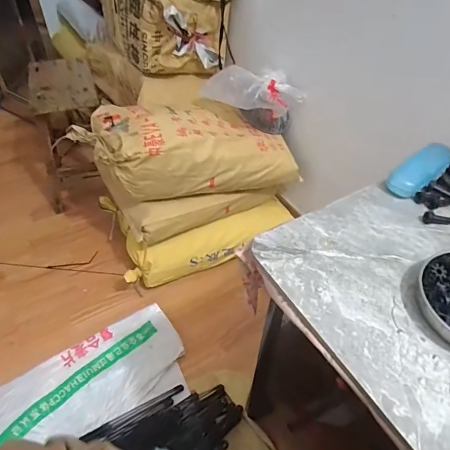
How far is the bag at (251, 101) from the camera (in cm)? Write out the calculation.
Edges: (206, 81), (287, 128)
Actual span: about 30.2 cm
Span in the image = sqrt((287 - 206)^2 + (128 - 81)^2) = 94 px
Focal length: about 370 px
Distance = focal length * actual span / span in the image = 370 * 30.2 / 94 = 118.9 cm
